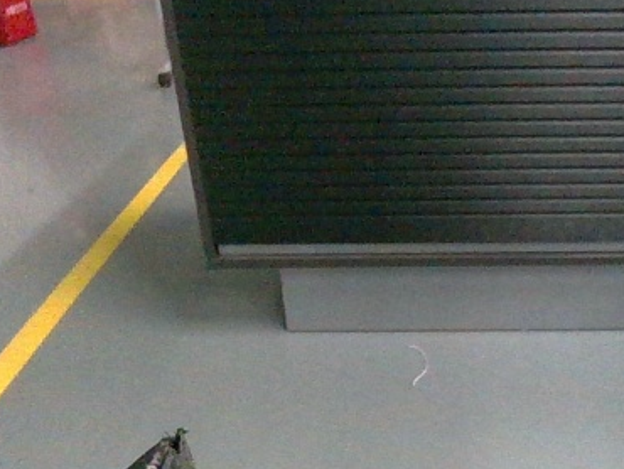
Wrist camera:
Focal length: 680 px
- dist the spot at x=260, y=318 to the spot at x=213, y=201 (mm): 264
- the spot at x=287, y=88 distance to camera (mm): 931
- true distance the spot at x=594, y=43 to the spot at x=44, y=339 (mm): 977
